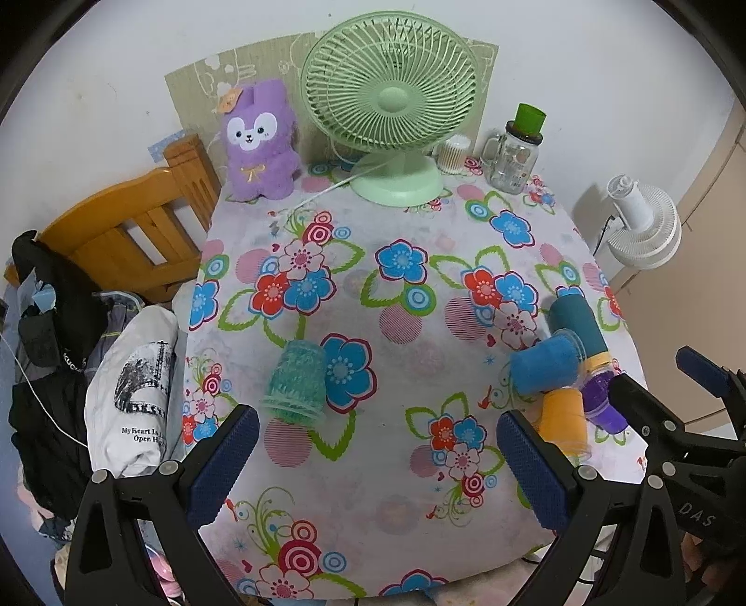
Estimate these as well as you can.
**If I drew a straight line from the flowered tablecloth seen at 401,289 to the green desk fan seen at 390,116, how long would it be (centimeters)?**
Between the flowered tablecloth seen at 401,289 and the green desk fan seen at 390,116, the distance is 22.6 centimeters.

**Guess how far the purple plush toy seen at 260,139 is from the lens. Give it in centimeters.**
The purple plush toy seen at 260,139 is at a depth of 36.4 centimeters.

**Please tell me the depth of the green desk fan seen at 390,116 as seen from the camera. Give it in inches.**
Measured from the camera, the green desk fan seen at 390,116 is 10.6 inches away.

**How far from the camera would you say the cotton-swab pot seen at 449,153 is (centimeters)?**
The cotton-swab pot seen at 449,153 has a depth from the camera of 46.5 centimeters.

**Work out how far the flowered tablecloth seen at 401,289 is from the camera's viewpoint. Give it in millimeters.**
In camera coordinates, the flowered tablecloth seen at 401,289 has a depth of 382 millimeters.

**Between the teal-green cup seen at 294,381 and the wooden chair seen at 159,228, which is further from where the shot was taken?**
From the camera's viewpoint, the farther of the wooden chair seen at 159,228 and the teal-green cup seen at 294,381 is the wooden chair.

